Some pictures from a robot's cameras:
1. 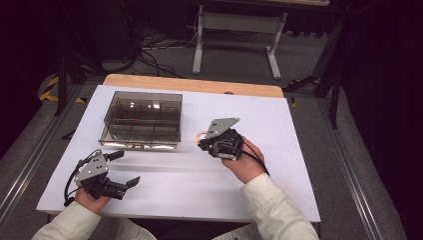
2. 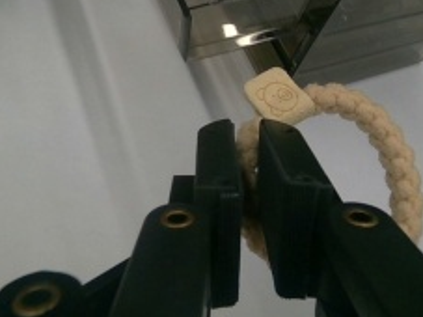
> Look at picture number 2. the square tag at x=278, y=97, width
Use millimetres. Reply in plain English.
The square tag at x=278, y=97 is approximately 14 millimetres in width.
